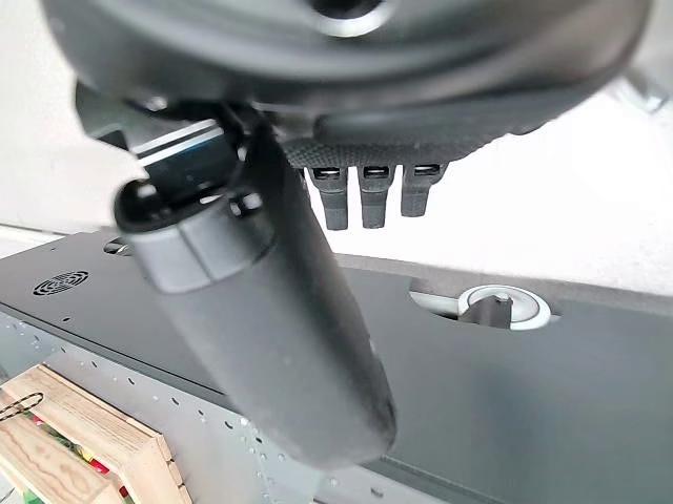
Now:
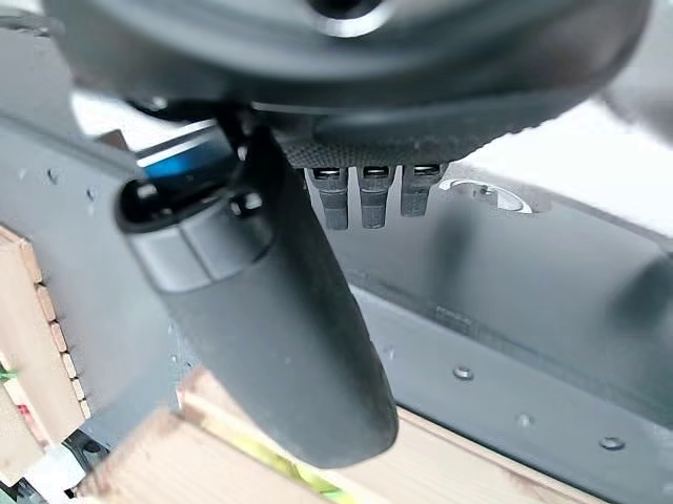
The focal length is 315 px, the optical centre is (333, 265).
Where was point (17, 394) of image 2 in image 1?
out of view
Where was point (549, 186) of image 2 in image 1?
[565, 270]
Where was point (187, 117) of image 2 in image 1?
on the gripper
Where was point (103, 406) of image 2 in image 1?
out of view
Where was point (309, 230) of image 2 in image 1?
on the gripper
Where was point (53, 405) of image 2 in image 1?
out of view
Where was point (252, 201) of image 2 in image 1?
on the gripper
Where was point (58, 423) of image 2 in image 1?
out of view
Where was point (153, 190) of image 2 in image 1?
on the gripper
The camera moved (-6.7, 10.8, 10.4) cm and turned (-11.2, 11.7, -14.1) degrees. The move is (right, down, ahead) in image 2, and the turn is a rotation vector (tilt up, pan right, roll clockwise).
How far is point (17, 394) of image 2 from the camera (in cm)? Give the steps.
Match in image 1: out of view, so can't triangulate
Depth: about 41.9 cm
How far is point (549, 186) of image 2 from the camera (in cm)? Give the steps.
Match in image 1: (565, 270)
Lens distortion: small
Without the rotation = (565, 270) rotated by (11.2, -11.7, 14.1) degrees = (478, 254)
Shift in x = 478 - 549 = -71 px
Pixels from centre = 478 - 333 = 145 px
Depth = (focal length * move right - pixels from centre * move ahead) / shift = (315 * (-6.7) - 145 * 10.4) / (-71) = (-2110.5 - 1508) / (-71) = -3618.5 / (-71) = 51.0 cm
